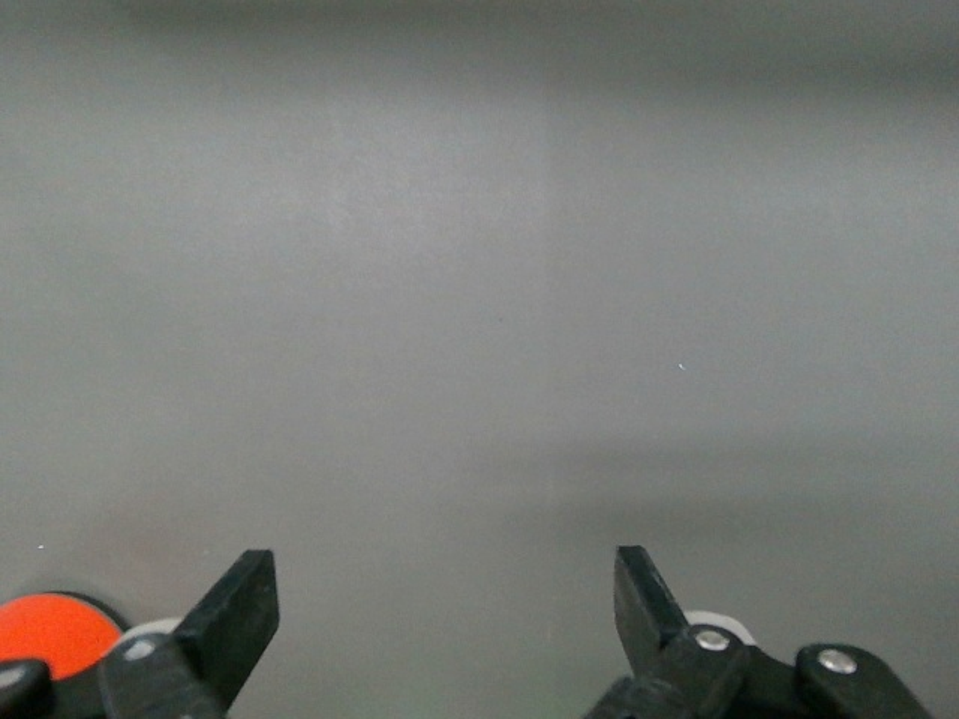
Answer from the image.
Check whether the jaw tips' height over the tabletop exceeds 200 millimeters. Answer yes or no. Yes.
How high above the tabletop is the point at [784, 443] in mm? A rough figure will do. Its height is 0 millimeters.
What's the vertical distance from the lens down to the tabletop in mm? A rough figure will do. It's 595 millimeters up.
